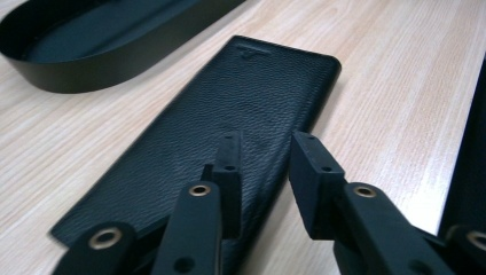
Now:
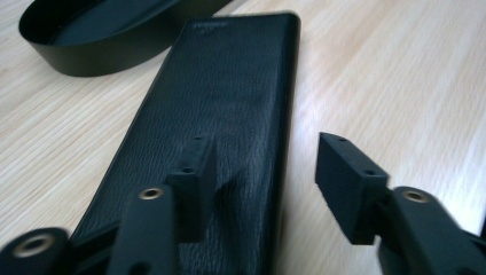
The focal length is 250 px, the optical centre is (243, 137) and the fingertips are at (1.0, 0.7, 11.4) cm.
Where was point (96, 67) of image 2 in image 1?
[77, 84]
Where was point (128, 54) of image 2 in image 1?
[112, 72]
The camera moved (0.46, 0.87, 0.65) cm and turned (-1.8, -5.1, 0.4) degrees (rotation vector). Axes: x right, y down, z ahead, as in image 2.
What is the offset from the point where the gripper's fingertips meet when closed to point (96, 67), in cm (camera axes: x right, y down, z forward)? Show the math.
Same point in image 1: (77, 84)
Lens distortion: small
Without the rotation = (77, 84) rotated by (1.8, 5.1, -0.4) degrees = (106, 80)
Disparity in y = 80 - 67 = 13 px
Pixels from centre = 80 - 137 = -57 px
Depth = (focal length * move down - pixels from centre * move ahead) / disparity = (250 * 0.87 - (-57) * 0.65) / 13 = (217.5 - (-37.05)) / 13 = 254.55 / 13 = 19.6 cm
Right of the camera = (x - centre x) * depth / focal length = (96 - 243) * 19.6 / 250 = -11.5 cm
Down from the camera = (y - centre y) * depth / focal length = (67 - 137) * 19.6 / 250 = -5.5 cm
Offset = (right, down, depth) - fingertips = (-11.5, -5.5, 19.6) - (1.0, 0.7, 11.4) = (-12.5, -6.2, 8.2) cm
Would the fingertips close on that exact spot? no
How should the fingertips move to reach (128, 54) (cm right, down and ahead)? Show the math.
Same point in image 1: (112, 72)
Lens distortion: small
Without the rotation = (112, 72) rotated by (1.8, 5.1, -0.4) degrees = (138, 67)
Disparity in y = 67 - 54 = 13 px
Pixels from centre = 67 - 137 = -70 px
Depth = (focal length * move down - pixels from centre * move ahead) / disparity = (250 * 0.87 - (-70) * 0.65) / 13 = (217.5 - (-45.5)) / 13 = 263 / 13 = 20.2 cm
Right of the camera = (x - centre x) * depth / focal length = (128 - 243) * 20.2 / 250 = -9.3 cm
Down from the camera = (y - centre y) * depth / focal length = (54 - 137) * 20.2 / 250 = -6.7 cm
Offset = (right, down, depth) - fingertips = (-9.3, -6.7, 20.2) - (1.0, 0.7, 11.4) = (-10.3, -7.4, 8.8) cm
Would the fingertips close on that exact spot? no
